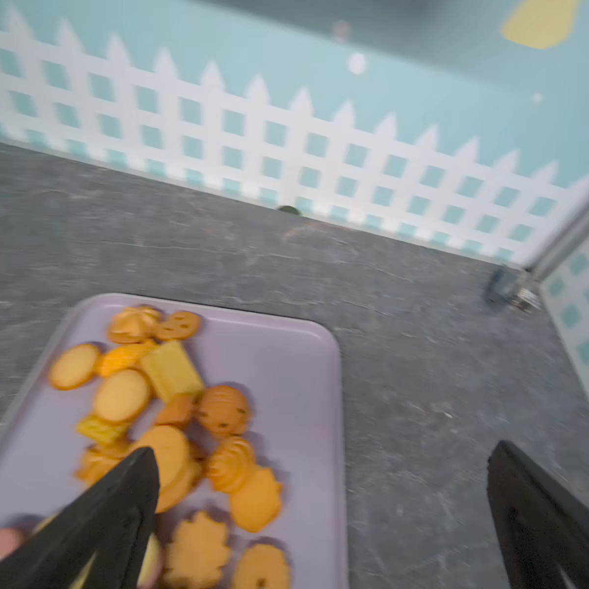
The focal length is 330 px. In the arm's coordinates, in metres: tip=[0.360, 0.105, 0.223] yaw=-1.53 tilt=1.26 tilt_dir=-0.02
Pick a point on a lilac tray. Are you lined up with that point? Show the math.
Lilac tray: pixel (268, 354)
Where the gripper would land if it went straight down: (258, 571)
Offset right in the image ≈ -0.013 m, after correcting for the viewing angle (in raw pixels, the point is right of the landing spot)
Offset up in the image ≈ 0.170 m
Image right, in the arm's axes = (cos(yaw), sin(yaw)) = (cos(-1.53), sin(-1.53)) = (0.041, -0.999)
Image up, in the arm's axes = (-sin(yaw), cos(yaw)) = (0.999, 0.041)
Move = offset right × image right + offset up × image up = -0.013 × (0.041, -0.999) + 0.170 × (0.999, 0.041) = (0.169, 0.020) m
New position = tip + move = (0.360, 0.105) + (0.169, 0.020) = (0.529, 0.125) m
Distance to move = √(0.169² + 0.020²) = 0.170 m
Lined up (within 0.02 m)? 0.170 ≥ 0.02, so no
